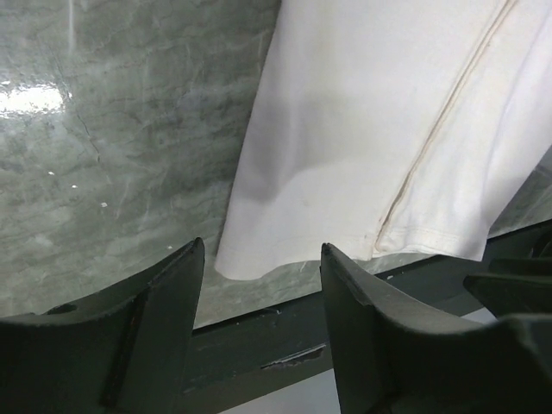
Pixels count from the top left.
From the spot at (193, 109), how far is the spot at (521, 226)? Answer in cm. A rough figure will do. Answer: approx 34cm
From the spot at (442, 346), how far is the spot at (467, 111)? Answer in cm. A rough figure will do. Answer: approx 22cm
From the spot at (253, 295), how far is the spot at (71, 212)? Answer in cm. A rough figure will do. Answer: approx 13cm
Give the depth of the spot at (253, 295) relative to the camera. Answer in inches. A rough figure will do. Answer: Close to 10in.
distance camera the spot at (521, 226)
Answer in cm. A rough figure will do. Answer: About 33cm from the camera.
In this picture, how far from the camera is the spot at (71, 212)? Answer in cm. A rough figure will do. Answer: 16cm from the camera.
